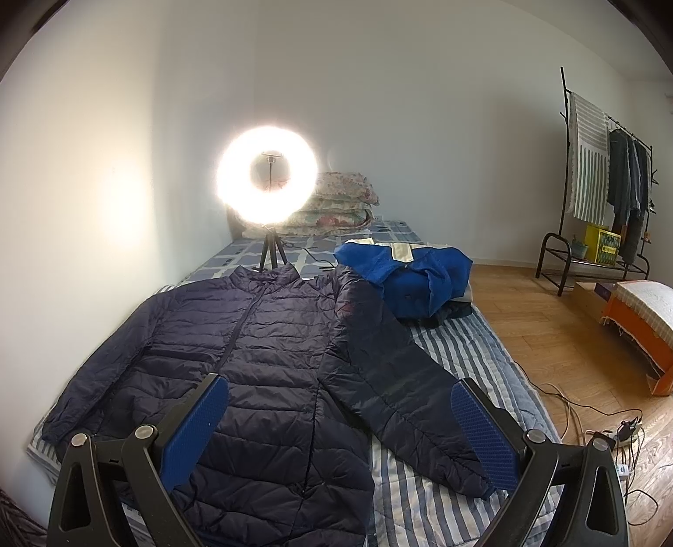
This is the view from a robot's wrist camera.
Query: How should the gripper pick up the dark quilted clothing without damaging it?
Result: Pinch the fabric gently, avoiding the zipper
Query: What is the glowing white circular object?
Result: A ring light
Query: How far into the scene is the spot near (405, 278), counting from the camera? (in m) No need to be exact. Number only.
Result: 0.6
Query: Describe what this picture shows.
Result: A two-fingered gripper is held over a bed with a dark puffer jacket spread out on it, in a room with bedding, other clothes, a lit lamp and a clothes rack.
